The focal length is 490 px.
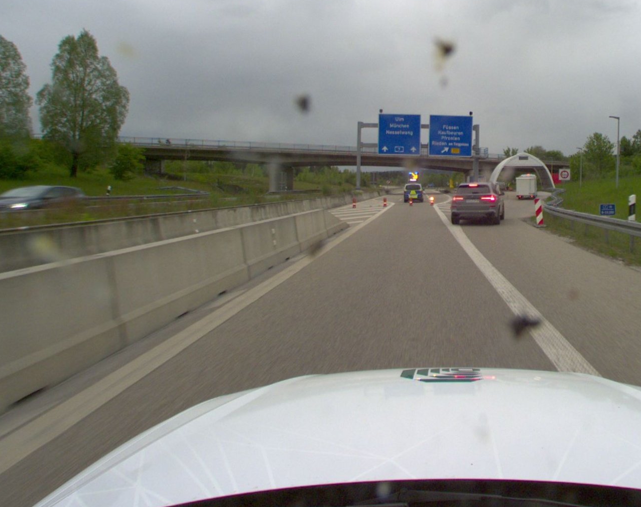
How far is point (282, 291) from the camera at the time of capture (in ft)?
25.3

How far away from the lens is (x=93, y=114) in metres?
52.2

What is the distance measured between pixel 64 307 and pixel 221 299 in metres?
2.79

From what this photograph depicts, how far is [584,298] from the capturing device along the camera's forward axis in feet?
19.6

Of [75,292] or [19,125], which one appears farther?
[19,125]

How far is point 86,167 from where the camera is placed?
212 feet

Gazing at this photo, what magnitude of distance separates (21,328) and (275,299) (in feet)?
10.8

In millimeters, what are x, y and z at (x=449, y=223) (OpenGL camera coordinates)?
(5522, 1168, -19979)

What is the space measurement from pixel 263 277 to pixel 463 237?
7.50 m

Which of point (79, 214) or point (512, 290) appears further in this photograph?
point (79, 214)

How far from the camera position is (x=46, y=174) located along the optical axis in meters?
55.3

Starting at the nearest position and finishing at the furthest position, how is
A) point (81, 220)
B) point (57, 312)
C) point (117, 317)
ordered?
1. point (57, 312)
2. point (117, 317)
3. point (81, 220)

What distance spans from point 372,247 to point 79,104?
154 feet

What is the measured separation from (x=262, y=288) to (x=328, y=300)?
1.48m

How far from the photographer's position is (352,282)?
8076 mm

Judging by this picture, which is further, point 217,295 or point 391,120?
point 391,120

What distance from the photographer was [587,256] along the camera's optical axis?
31.6ft

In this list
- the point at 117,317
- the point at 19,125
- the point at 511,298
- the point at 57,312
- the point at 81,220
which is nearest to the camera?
the point at 57,312

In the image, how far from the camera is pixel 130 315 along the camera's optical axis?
18.3 feet

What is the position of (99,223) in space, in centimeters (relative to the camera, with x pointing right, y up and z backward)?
(-463, 73, -1219)

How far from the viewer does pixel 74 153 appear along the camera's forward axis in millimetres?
54311

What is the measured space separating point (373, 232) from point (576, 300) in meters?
11.3

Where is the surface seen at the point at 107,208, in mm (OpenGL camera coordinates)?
(-4781, 1142, -12976)
